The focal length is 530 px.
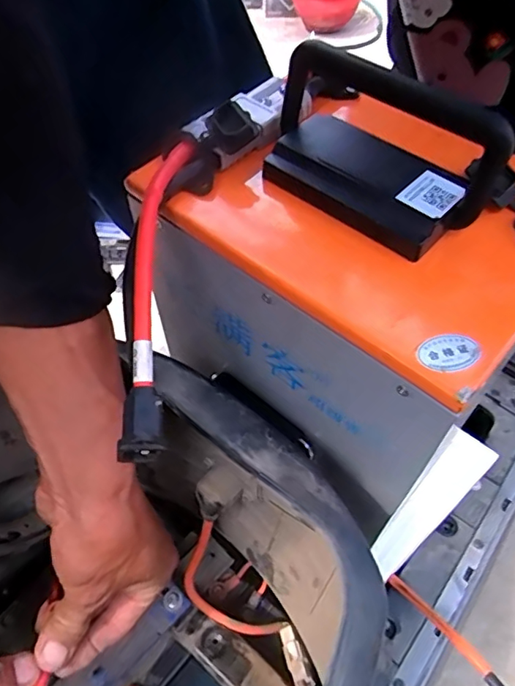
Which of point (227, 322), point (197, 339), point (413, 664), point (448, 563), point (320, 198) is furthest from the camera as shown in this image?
point (448, 563)

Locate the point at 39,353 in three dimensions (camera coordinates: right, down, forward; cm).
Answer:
(-11.0, 0.5, 26.9)

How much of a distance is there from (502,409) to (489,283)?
39.7 centimetres

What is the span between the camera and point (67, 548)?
29.9cm

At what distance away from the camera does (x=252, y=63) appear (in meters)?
0.42

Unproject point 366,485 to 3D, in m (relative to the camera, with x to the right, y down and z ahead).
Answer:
(0.072, 0.094, 0.352)

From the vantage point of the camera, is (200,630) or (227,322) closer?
(227,322)

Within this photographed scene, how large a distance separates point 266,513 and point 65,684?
0.779 ft

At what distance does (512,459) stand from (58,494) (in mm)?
471

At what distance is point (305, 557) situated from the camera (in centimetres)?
36.3

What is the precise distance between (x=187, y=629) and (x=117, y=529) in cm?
19.4

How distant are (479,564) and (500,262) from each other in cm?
35.1

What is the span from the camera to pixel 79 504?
0.959 ft

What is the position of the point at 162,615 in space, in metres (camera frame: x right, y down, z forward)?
(-0.080, 0.227, 0.444)

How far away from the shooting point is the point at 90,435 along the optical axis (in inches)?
11.17

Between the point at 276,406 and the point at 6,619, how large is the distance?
32.4cm

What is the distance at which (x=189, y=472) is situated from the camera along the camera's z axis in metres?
0.44

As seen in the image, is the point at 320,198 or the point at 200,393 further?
the point at 200,393

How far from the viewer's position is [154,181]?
11.23 inches

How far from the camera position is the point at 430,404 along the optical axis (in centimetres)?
24.6

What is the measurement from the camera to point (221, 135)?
0.30 meters

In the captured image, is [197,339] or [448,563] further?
[448,563]

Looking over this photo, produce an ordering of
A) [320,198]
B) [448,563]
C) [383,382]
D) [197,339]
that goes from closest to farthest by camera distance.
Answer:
[383,382], [320,198], [197,339], [448,563]
